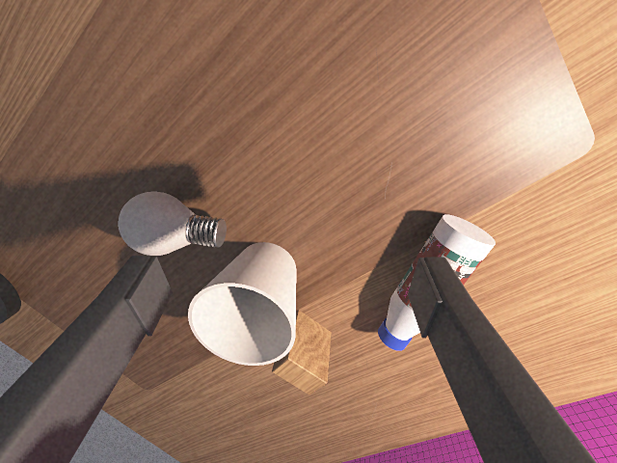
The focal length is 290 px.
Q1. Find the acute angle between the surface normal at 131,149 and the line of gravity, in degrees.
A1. about 0 degrees

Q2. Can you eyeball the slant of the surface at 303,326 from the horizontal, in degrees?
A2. about 90 degrees

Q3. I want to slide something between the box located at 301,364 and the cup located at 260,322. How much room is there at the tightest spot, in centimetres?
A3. about 2.1 centimetres

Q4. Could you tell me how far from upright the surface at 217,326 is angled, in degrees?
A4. about 9 degrees

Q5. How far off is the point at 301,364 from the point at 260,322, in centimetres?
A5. about 5.3 centimetres

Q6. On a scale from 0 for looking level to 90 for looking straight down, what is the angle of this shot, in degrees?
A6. about 62 degrees

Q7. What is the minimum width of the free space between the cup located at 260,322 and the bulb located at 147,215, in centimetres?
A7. about 1.7 centimetres

